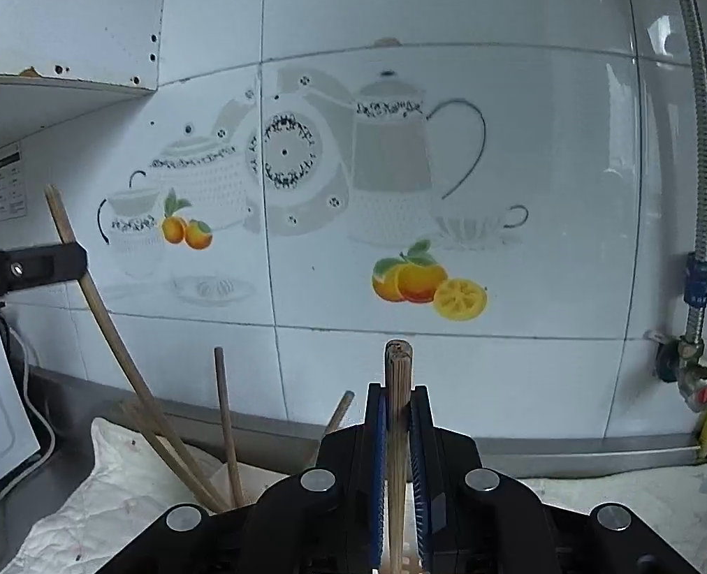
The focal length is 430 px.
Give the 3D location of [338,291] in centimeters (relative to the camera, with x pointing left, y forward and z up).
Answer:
(1.4, 39.0, -0.4)

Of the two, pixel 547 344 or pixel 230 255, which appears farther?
pixel 230 255

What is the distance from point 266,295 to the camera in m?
0.411

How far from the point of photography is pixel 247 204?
15.36 inches

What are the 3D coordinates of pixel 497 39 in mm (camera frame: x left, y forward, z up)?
(-113, 295, 203)

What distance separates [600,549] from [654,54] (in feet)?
1.248

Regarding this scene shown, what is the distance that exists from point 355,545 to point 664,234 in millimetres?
363

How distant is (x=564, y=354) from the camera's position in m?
0.350

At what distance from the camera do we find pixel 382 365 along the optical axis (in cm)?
39.9

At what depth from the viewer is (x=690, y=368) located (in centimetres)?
27.3

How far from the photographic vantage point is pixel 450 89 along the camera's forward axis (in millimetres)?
317

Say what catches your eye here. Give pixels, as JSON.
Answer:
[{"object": "quilted cloth", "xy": [626, 495]}]

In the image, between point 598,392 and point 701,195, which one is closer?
point 701,195

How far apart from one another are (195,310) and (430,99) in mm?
313

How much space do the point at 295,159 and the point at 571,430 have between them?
36.7 centimetres

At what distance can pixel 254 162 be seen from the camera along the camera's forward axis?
1.237ft

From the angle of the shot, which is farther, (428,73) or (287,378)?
(287,378)

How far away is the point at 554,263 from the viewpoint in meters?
0.332
